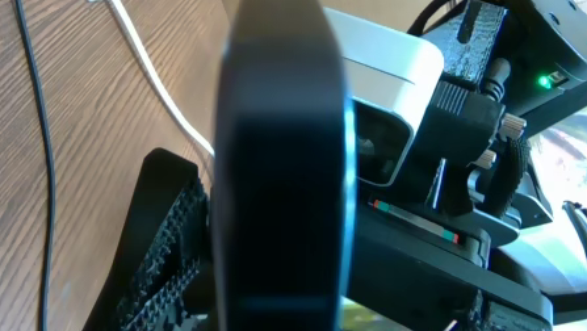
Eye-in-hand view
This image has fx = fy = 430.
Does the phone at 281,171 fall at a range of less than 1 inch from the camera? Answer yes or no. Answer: No
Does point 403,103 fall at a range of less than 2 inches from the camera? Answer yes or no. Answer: No
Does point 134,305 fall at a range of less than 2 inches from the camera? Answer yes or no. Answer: No
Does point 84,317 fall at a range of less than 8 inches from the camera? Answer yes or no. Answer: No
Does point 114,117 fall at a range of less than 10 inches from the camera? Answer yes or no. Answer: No
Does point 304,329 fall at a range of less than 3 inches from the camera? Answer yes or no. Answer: Yes
